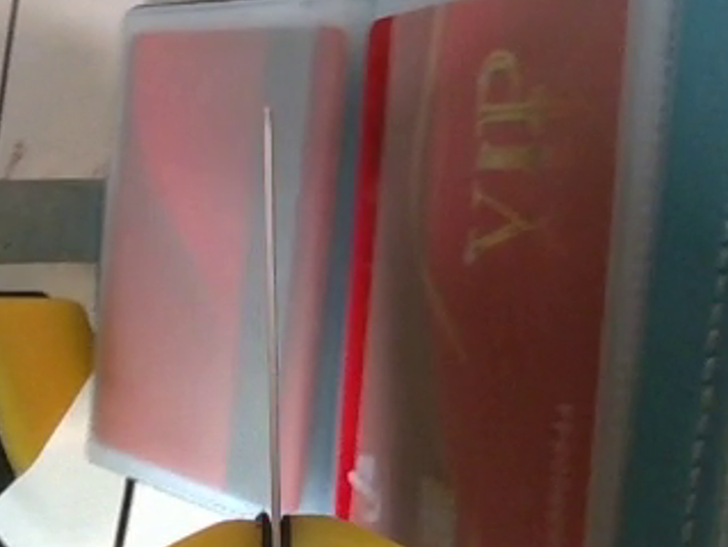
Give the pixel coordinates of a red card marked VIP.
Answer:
(514, 256)

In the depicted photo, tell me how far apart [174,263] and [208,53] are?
0.131ft

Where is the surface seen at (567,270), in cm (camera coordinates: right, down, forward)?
(2.5, -0.1, 11.4)

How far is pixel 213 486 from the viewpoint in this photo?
0.16m

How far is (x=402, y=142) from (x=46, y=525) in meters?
0.17

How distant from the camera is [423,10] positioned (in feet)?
0.44

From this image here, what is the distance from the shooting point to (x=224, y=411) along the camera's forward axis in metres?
0.16

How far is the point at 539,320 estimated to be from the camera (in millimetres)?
117

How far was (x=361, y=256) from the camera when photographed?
143 mm

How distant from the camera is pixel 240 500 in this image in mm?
157

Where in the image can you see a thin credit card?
(268,324)

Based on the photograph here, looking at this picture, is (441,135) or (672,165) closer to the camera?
(672,165)

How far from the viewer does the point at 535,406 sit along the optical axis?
0.12 meters

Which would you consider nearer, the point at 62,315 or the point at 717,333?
the point at 717,333

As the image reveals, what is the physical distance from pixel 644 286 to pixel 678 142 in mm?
17

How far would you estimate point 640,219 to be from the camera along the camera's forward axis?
0.11 m

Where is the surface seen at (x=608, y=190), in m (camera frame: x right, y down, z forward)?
(0.029, -0.010, 0.110)

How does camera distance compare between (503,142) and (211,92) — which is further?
(211,92)

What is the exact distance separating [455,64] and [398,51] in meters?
0.01
